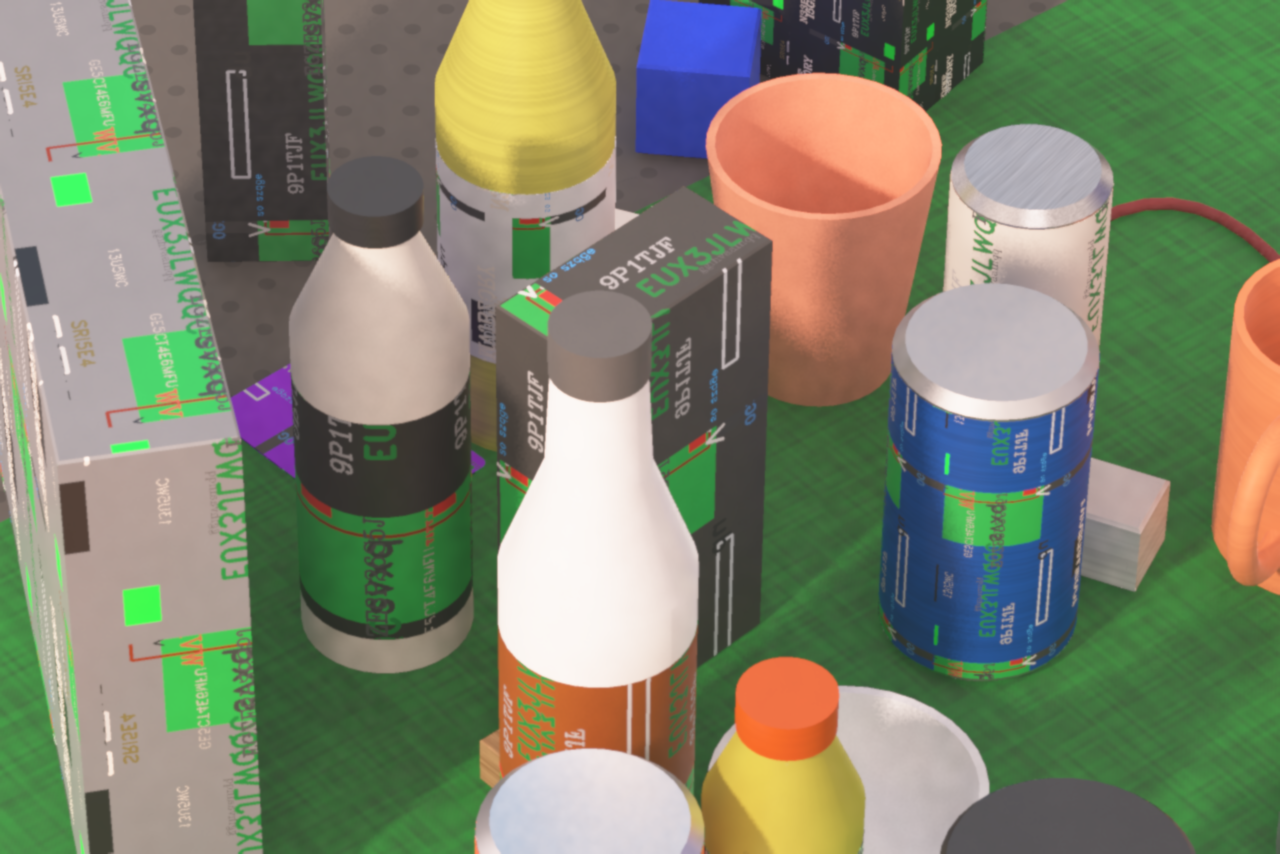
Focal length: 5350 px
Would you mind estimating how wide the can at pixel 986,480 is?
0.06 m.
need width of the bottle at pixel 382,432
0.06 m.
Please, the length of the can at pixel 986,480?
0.13 m.
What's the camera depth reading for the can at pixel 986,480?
1.69 m.
